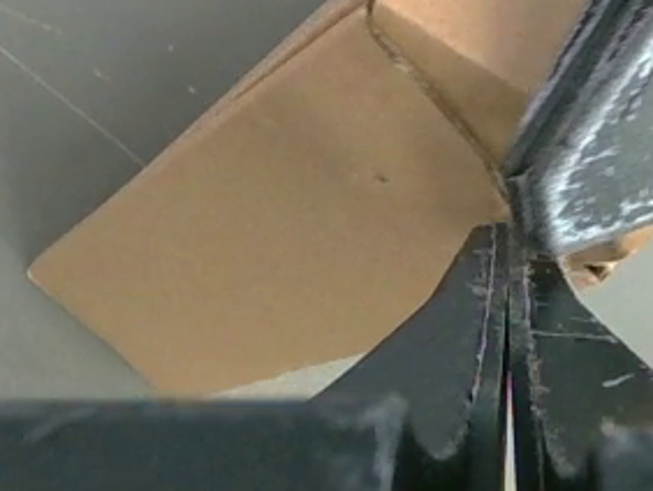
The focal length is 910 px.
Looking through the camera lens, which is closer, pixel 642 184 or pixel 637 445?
pixel 637 445

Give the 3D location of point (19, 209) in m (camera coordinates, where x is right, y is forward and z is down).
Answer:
(-0.089, 0.290, -0.012)

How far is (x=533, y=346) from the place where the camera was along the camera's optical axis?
9.3 centimetres

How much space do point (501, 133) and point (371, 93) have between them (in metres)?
0.023

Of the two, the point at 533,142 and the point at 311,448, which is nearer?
the point at 311,448

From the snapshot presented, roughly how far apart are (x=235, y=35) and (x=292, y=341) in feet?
0.518

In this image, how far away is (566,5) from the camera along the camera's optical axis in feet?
0.495

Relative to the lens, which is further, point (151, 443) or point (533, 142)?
point (533, 142)

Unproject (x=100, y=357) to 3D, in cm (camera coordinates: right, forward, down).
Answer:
(-6.5, 29.2, 3.2)

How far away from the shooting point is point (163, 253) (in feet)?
0.759

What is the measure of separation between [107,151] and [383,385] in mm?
238

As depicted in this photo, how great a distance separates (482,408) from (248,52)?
28.2cm

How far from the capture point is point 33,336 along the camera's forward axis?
0.932 ft

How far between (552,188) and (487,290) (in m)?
0.015

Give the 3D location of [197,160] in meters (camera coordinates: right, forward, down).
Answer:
(-0.026, 0.195, -0.018)

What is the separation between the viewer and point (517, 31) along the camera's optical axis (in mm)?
144

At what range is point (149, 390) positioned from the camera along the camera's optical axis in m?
0.297

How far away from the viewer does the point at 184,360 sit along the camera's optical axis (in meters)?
0.269

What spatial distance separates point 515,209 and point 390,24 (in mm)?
40

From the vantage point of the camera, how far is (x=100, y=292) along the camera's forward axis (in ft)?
0.878

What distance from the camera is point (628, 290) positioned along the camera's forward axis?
0.415 meters
